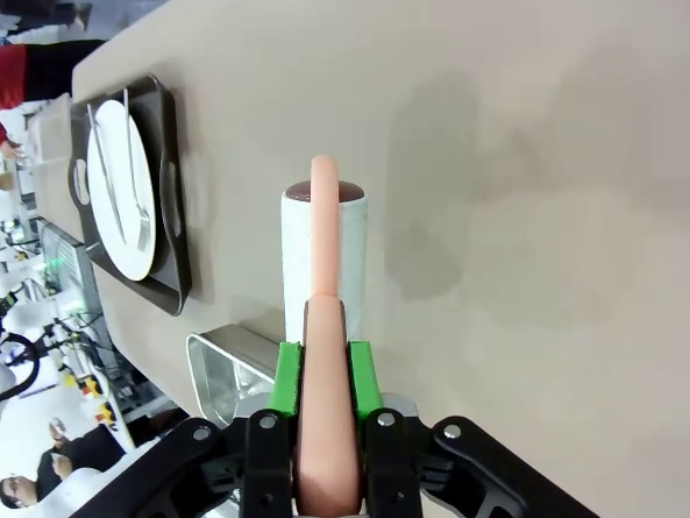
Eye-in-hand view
1. What's the straight distance from the spot at (300, 374) over to the roller near (324, 253), in millimetres? Roughly is fine.
54
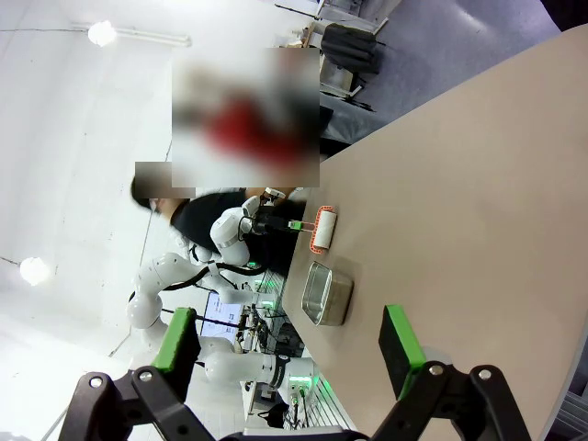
2. What's the straight distance from the spot at (344, 163) over to the table near (478, 184), in millimetres? Roughly is fine.
621
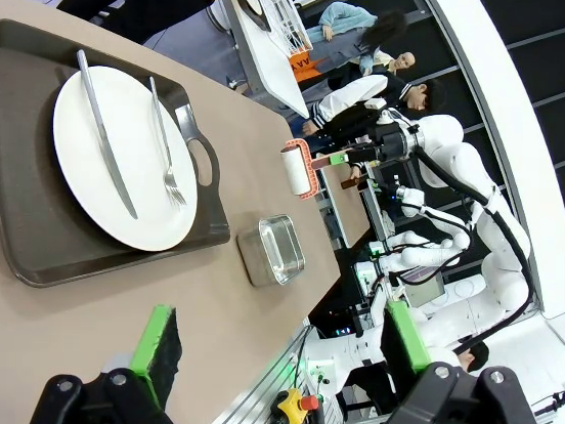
3. What's the straight distance from the spot at (536, 24) over to the spot at (168, 158), in millimetres? Roughly is fine.
5141
